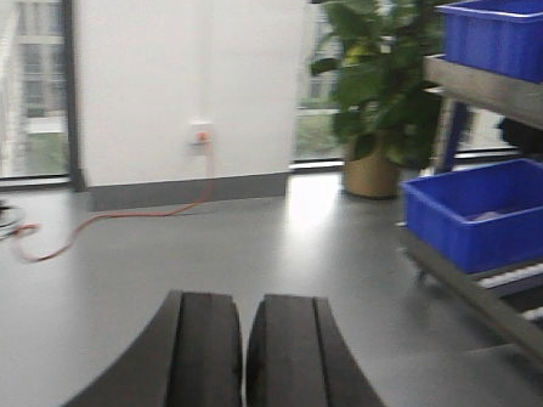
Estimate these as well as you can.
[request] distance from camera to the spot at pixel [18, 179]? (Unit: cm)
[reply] 282.7 cm
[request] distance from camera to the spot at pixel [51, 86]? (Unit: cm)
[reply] 271.1 cm
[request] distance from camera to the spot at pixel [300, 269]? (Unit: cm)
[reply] 216.0 cm
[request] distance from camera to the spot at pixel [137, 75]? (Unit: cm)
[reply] 256.5 cm
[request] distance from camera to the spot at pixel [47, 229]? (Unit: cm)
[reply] 232.0 cm
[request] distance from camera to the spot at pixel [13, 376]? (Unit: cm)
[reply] 147.8 cm
